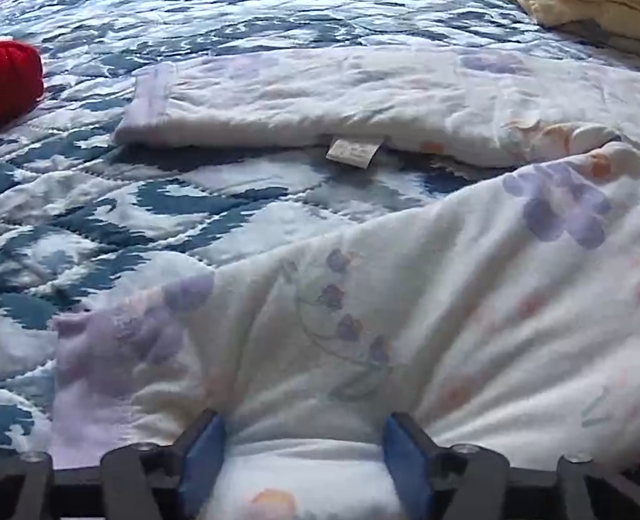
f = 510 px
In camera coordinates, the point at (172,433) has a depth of 5 in.
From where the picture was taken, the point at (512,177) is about 9 in away.
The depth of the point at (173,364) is 6 in.
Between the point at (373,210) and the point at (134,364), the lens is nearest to the point at (134,364).
